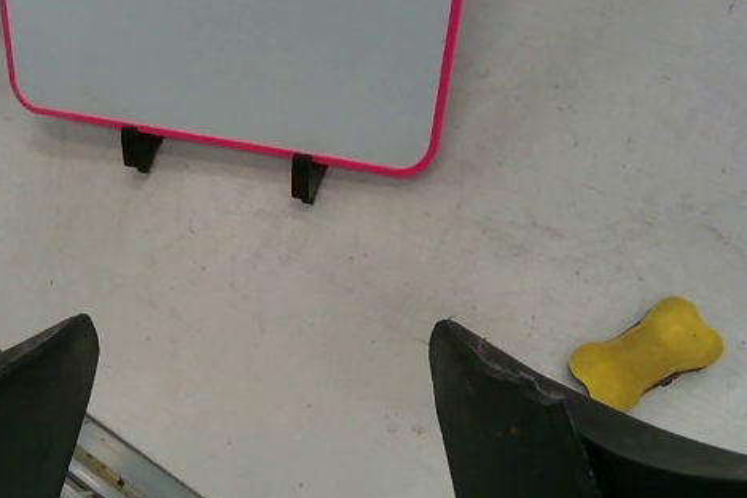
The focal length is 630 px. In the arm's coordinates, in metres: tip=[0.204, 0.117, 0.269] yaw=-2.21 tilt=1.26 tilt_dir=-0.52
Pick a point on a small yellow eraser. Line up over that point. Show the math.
Small yellow eraser: pixel (647, 355)
Spot straight below the gripper: (423, 426)
Error right in the picture ≈ 0.124 m
Error up in the picture ≈ 0.032 m
Picture right, in the arm's axes = (cos(yaw), sin(yaw)) = (cos(-2.21), sin(-2.21)) = (-0.597, -0.803)
Picture up, in the arm's axes = (-sin(yaw), cos(yaw)) = (0.803, -0.597)
Move = error right * picture right + error up * picture up = 0.124 * (-0.597, -0.803) + 0.032 * (0.803, -0.597) = (-0.048, -0.119) m
Goal = tip + move = (0.204, 0.117) + (-0.048, -0.119) = (0.156, -0.002) m
Length of the move = sqrt((-0.048)^2 + (-0.119)^2) = 0.128 m
Already lined up (within 0.02 m)? 0.128 >= 0.02, so no
